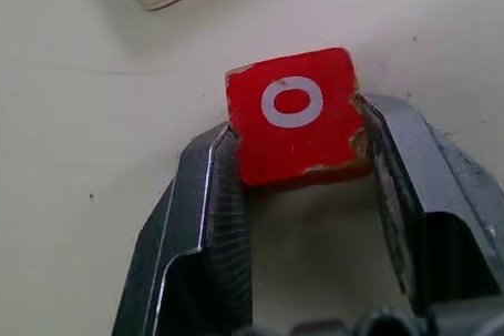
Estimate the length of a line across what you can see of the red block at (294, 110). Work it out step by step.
True size ≈ 3.2 cm
Edges: (286, 57), (307, 184)
Apparent size = √((307 − 286)² + (184 − 57)²) = 129 px
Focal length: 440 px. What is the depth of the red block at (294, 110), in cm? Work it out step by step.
Distance from the camera = focal length × true size ÷ apparent size = 440 × 3.2 ÷ 129 = 10.9 cm
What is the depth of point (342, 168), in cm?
9.4
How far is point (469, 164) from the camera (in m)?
0.068
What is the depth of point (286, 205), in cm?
11.2
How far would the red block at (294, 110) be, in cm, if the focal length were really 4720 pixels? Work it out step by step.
Distance from the camera = focal length × true size ÷ apparent size = 4720 × 3.2 ÷ 129 = 117.1 cm
